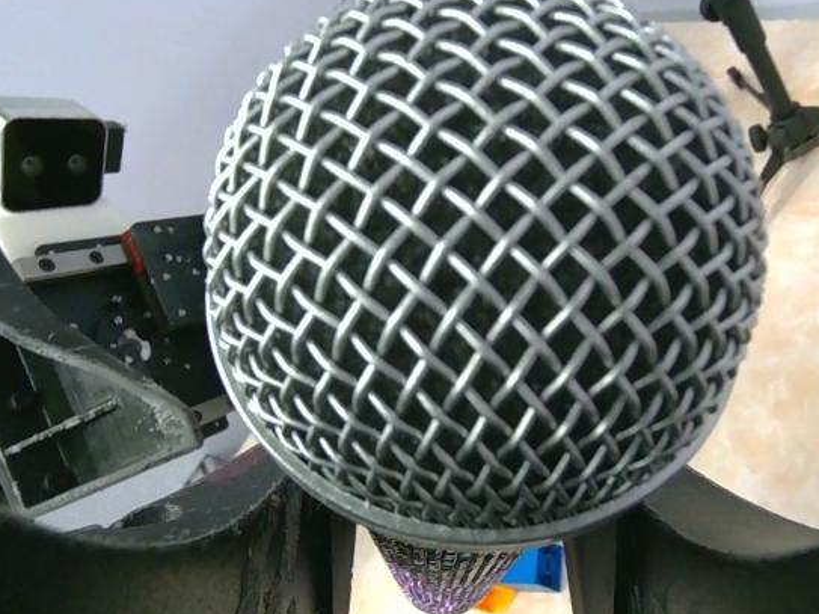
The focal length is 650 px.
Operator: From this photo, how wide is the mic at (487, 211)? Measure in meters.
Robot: It's about 0.063 meters across.
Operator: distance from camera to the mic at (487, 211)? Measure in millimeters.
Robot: It's 60 millimeters away.
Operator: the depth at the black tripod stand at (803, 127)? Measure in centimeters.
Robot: 47.4 centimeters, roughly.
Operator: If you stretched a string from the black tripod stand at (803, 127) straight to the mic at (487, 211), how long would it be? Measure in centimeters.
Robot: Straight line: 49.0 centimeters.
